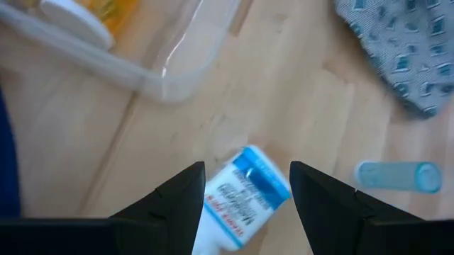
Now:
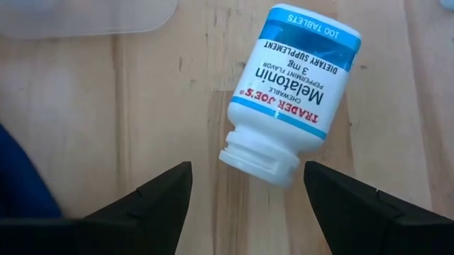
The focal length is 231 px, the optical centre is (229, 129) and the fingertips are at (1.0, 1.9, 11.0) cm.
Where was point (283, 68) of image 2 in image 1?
[237, 192]
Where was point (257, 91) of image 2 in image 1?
[215, 199]
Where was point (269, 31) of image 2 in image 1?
[240, 162]
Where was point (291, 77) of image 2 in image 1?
[239, 200]
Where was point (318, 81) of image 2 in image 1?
[254, 210]
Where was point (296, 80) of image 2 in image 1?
[241, 203]
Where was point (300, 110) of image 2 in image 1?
[234, 225]
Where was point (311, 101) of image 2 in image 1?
[244, 221]
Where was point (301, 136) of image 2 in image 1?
[226, 241]
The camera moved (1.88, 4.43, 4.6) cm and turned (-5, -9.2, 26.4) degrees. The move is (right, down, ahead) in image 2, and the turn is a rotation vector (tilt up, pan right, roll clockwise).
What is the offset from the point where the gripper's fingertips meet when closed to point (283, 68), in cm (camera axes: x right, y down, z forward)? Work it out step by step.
In image 1: (237, 192)
Lens distortion: small
Corrected for the turn = (237, 192) rotated by (5, 9.2, -26.4) degrees = (296, 154)
Parallax in y = 154 − 68 = 86 px
Pixels from centre = 154 − 129 = 25 px
Depth = (focal length × move down − pixels from centre × move ahead) / parallax = (231 × 4.43 − 25 × 4.6) / 86 = (1023.33 − 115) / 86 = 908.33 / 86 = 10.6 cm
Right of the camera = (x − centre x) × depth / focal length = (283 − 229) × 10.6 / 231 = 2.5 cm
Down from the camera = (y − centre y) × depth / focal length = (68 − 129) × 10.6 / 231 = -2.8 cm
From the fingertips = (right, down, depth) − fingertips = (2.5, -2.8, 10.6) − (1.0, 1.9, 11.0) = (1.5, -4.7, -0.4) cm
Between the fingers? no
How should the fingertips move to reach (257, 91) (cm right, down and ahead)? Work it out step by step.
In image 1: (215, 199)
Lens distortion: small
Corrected for the turn = (215, 199) rotated by (5, 9.2, -26.4) degrees = (279, 169)
Parallax in y = 169 − 91 = 78 px
Pixels from centre = 169 − 129 = 40 px
Depth = (focal length × move down − pixels from centre × move ahead) / parallax = (231 × 4.43 − 40 × 4.6) / 78 = (1023.33 − 184) / 78 = 839.33 / 78 = 10.8 cm
Right of the camera = (x − centre x) × depth / focal length = (257 − 229) × 10.8 / 231 = 1.3 cm
Down from the camera = (y − centre y) × depth / focal length = (91 − 129) × 10.8 / 231 = -1.8 cm
From the fingertips = (right, down, depth) − fingertips = (1.3, -1.8, 10.8) − (1.0, 1.9, 11.0) = (0.3, -3.7, -0.2) cm
Between the fingers? no
